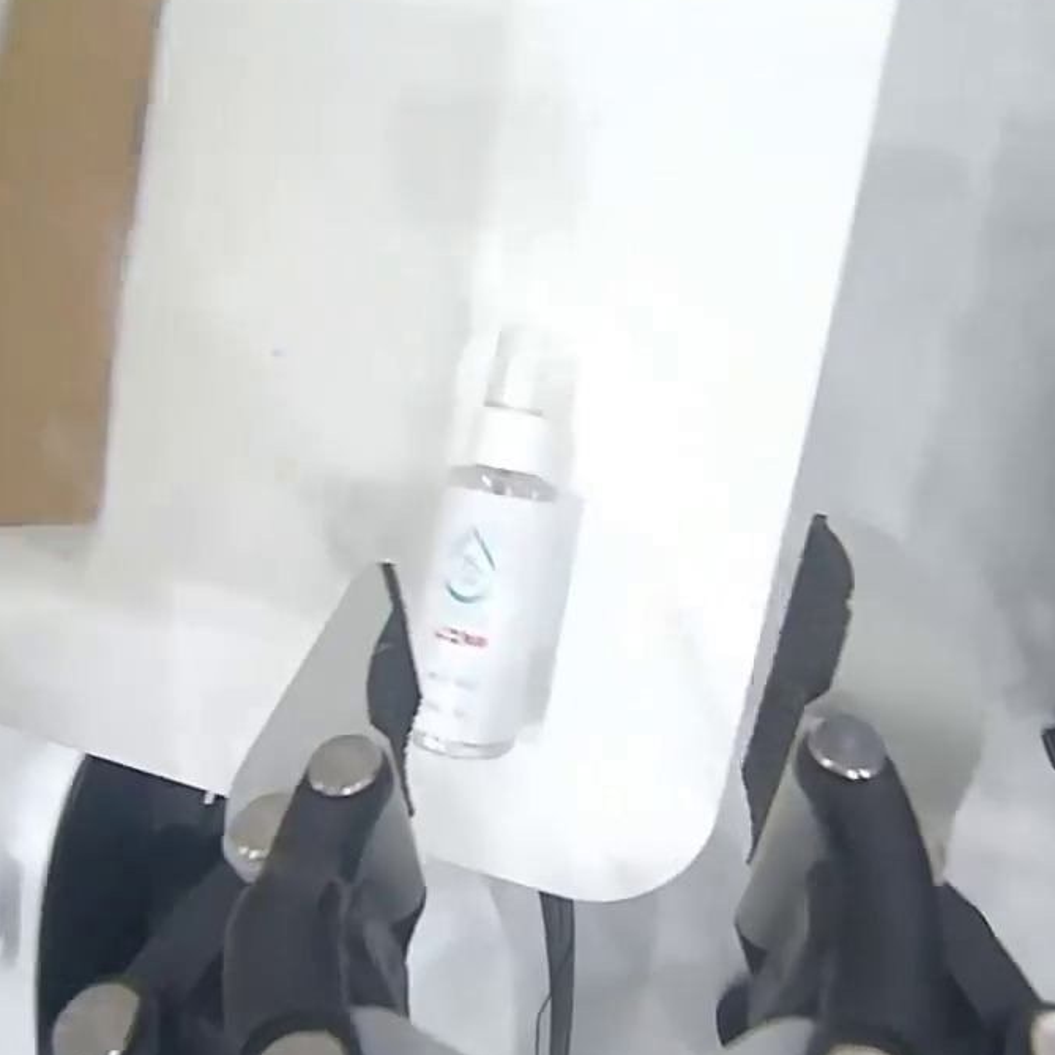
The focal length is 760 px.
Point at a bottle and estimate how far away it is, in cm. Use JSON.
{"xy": [497, 519], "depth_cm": 24.1}
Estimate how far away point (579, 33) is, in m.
0.254
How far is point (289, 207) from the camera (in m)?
0.279
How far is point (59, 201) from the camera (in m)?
0.252
